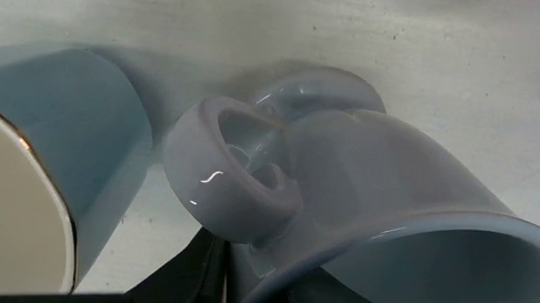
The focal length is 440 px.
1. is the grey-blue cup at [35, 130] left of the jaws
Yes or no?
Yes.
2. The grey-blue cup at [35, 130] — depth (m)? A rough figure will do.
0.10 m.
